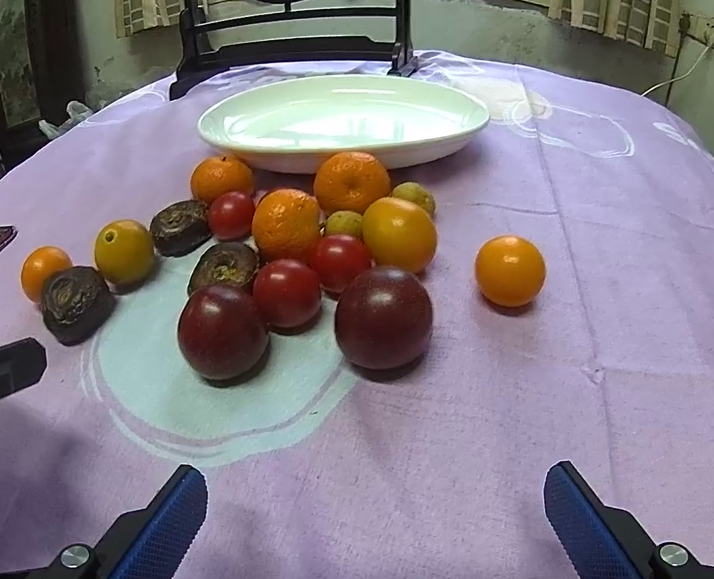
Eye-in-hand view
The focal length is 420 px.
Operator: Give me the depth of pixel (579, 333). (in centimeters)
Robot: I'd say 18.3 cm.
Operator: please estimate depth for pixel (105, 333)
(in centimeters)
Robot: It's about 19.6 cm away.
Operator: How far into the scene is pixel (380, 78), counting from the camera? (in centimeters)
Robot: It's 43.8 cm away.
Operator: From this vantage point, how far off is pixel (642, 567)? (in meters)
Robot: Pixel (642, 567) sits about 0.052 m away.
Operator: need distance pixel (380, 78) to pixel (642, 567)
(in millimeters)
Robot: Roughly 486 mm in a straight line.
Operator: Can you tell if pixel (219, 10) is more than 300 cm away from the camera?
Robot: no
